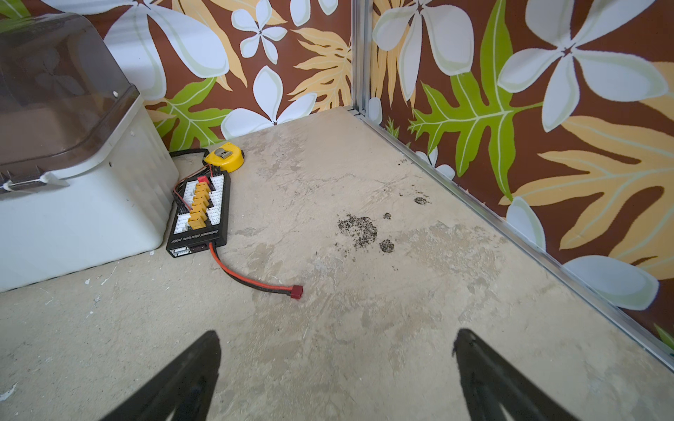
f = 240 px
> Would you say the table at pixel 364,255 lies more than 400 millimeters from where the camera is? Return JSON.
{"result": false}
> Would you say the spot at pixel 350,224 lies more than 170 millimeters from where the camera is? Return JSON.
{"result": true}
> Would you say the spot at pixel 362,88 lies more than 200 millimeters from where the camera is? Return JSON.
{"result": true}
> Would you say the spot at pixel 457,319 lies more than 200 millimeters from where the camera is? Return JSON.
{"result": true}
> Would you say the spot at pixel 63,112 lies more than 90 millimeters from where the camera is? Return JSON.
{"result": true}
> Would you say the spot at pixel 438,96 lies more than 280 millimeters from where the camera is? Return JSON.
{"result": true}
